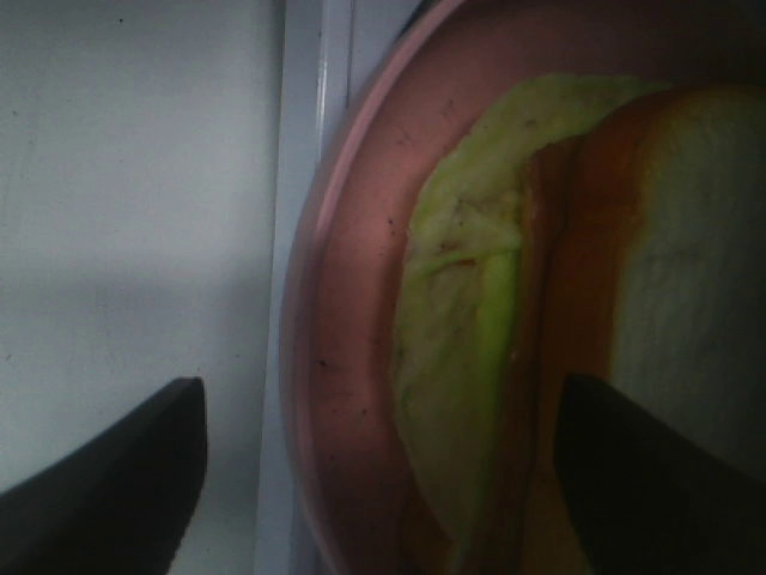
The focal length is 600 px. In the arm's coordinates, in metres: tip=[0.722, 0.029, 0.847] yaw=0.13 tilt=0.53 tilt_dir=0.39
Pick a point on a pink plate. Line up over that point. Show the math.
Pink plate: pixel (469, 48)
Where the gripper would land: (316, 365)
Offset right in the picture ~ 0.052 m
Offset up in the picture ~ 0.078 m
Picture right, in the arm's axes = (cos(yaw), sin(yaw)) = (cos(0.13), sin(0.13)) = (0.992, 0.130)
Picture up, in the arm's axes = (-sin(yaw), cos(yaw)) = (-0.130, 0.992)
Move = offset right * picture right + offset up * picture up = 0.052 * (0.992, 0.130) + 0.078 * (-0.130, 0.992) = (0.041, 0.084) m
Target = tip + move = (0.722, 0.029) + (0.041, 0.084) = (0.763, 0.113) m
Distance to move = sqrt(0.041**2 + 0.084**2) = 0.093 m
Lined up to begin with (within 0.02 m)? 0.093 >= 0.02, so no
